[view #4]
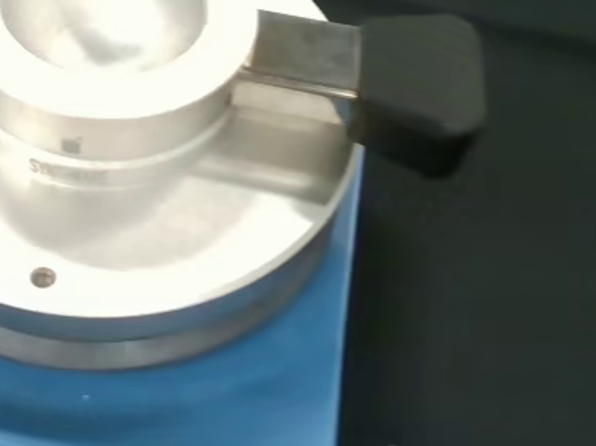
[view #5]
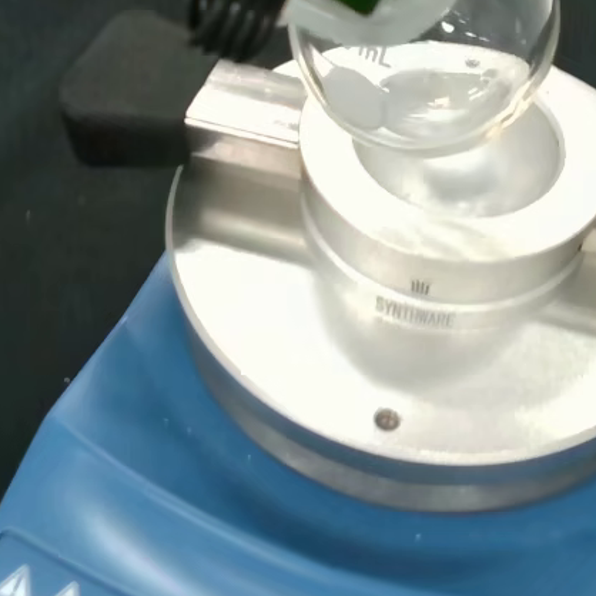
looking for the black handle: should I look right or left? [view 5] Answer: left
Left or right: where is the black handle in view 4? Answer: right
